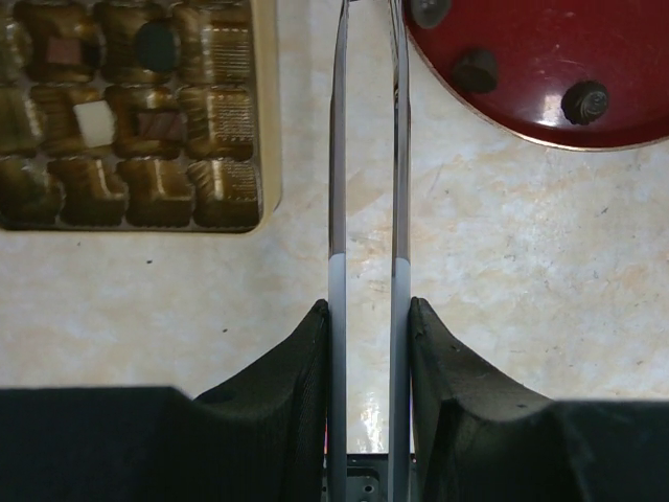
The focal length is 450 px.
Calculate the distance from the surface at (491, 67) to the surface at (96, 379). 39.7 centimetres
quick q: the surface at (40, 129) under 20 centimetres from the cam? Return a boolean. false
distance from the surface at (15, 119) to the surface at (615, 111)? 39.2 centimetres
